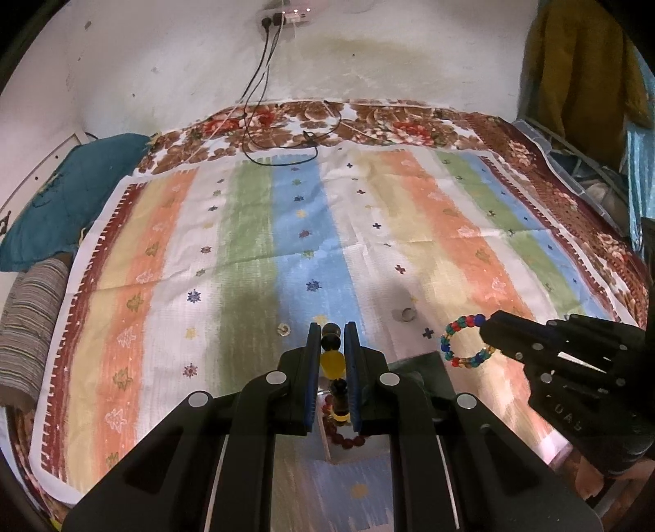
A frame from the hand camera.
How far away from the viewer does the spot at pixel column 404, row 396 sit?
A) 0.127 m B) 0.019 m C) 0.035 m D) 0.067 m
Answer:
D
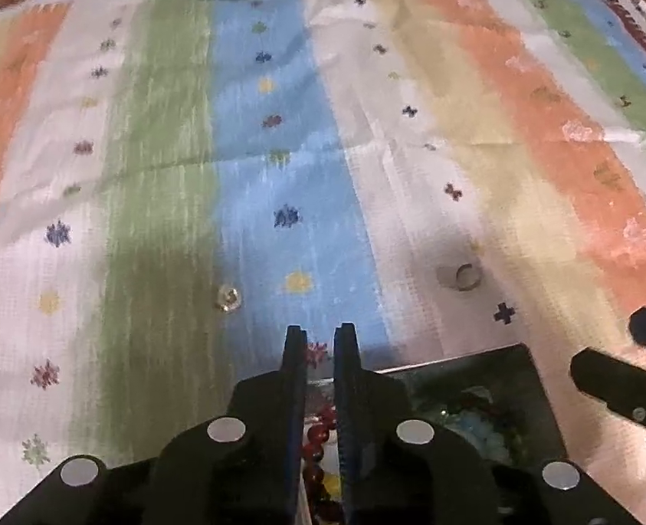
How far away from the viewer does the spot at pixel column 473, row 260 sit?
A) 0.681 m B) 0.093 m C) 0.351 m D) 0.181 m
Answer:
C
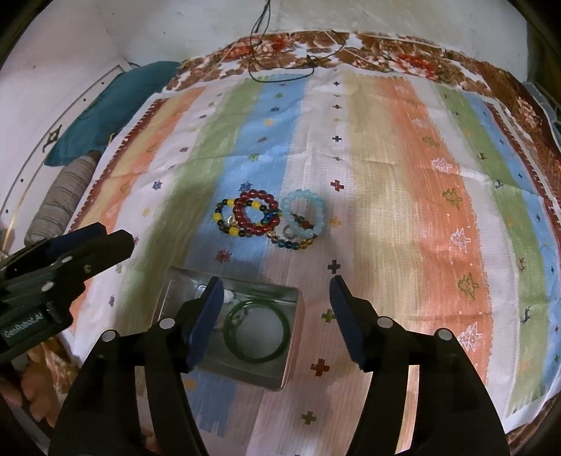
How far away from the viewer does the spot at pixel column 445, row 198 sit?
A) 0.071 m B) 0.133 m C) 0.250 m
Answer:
C
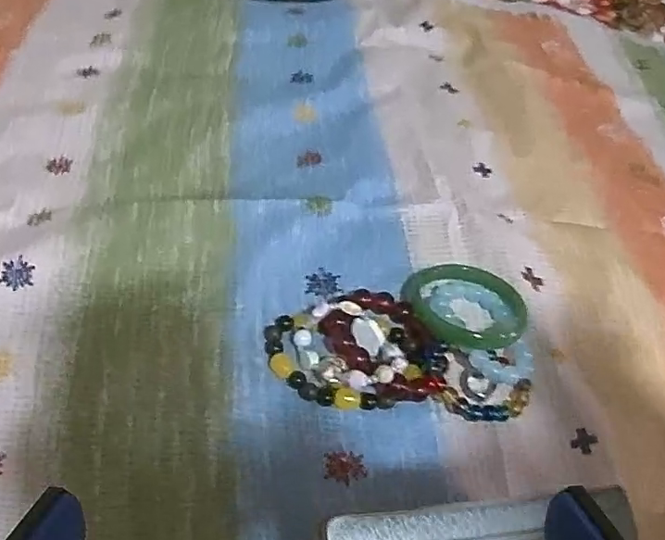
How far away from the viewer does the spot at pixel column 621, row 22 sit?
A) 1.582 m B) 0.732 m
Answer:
B
